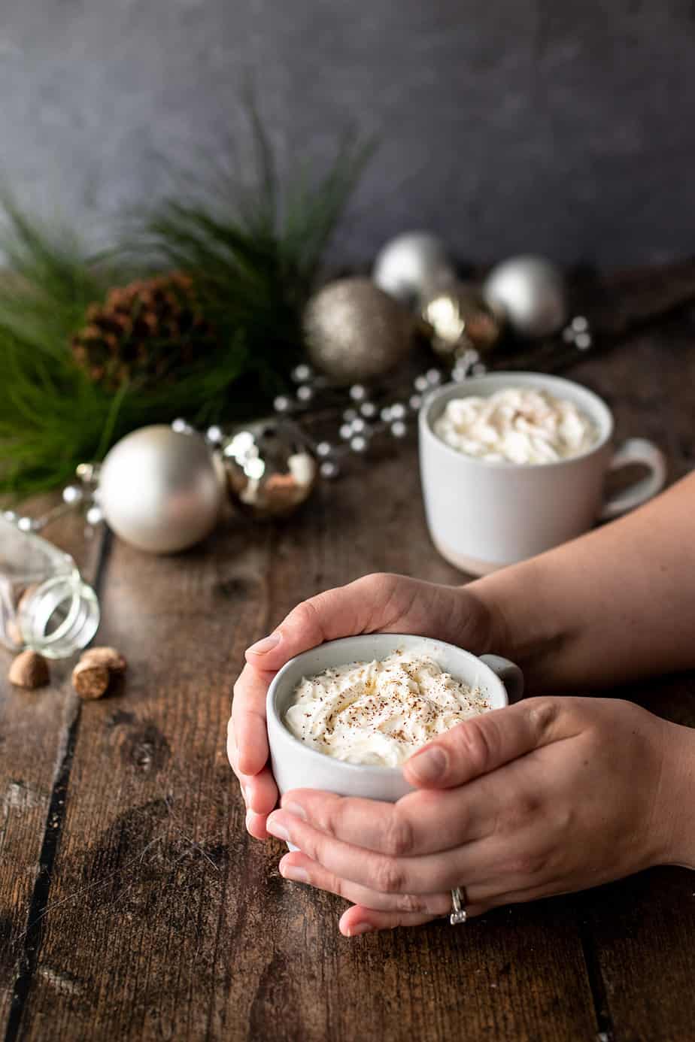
**is the pine cone seen at x=144, y=332 thinner than 4 cm across
Write 1 for yes and 0 for no.**
0

**need width of the background white mug seen at x=522, y=493**
9 cm

**Would the shiny silver bauble seen at x=161, y=490 go between two walls 10 cm apart? Write 1 for yes and 0 for no.**
1

**Estimate the camera's range to the white ceramic mug seen at x=368, y=648.**
66 cm

**How broad is the gold ornament ball seen at x=356, y=331?**
7 cm

